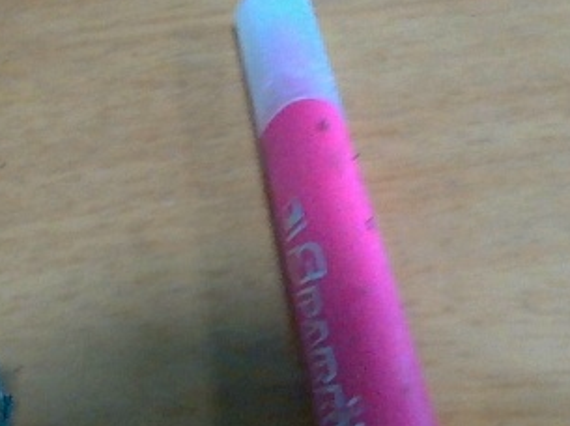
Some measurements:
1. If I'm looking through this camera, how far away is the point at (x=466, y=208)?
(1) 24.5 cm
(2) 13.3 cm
2
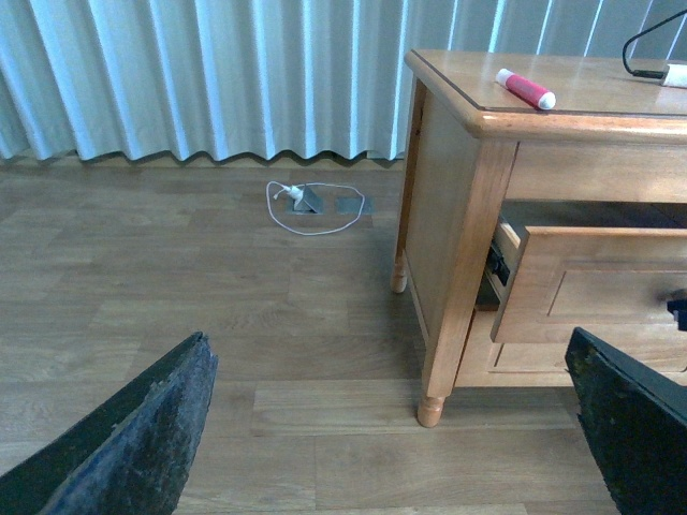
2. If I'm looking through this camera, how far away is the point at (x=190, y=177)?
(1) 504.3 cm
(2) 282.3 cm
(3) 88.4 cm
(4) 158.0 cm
4
